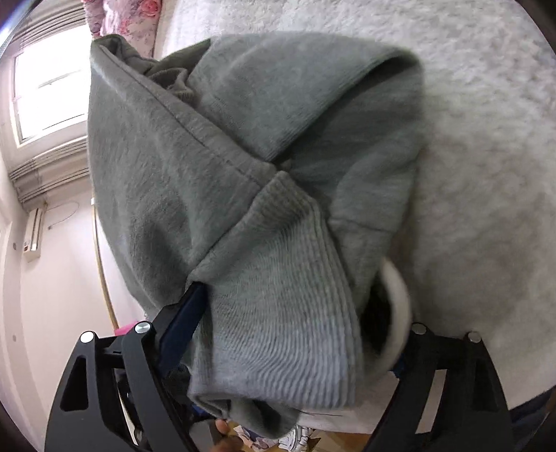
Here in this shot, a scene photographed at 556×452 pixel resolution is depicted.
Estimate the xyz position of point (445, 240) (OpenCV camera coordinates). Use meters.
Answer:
(0.071, 0.006, 0.073)

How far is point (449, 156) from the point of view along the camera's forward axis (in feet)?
0.21

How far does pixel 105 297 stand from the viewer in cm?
141.6

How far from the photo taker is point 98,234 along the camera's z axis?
68.86 inches

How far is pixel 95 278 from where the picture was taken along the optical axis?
1.53m

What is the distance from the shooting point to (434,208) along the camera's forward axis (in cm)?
7.4

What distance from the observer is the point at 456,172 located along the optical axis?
0.206ft

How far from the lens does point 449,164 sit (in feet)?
0.21

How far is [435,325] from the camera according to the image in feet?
0.26

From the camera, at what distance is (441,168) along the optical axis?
67mm
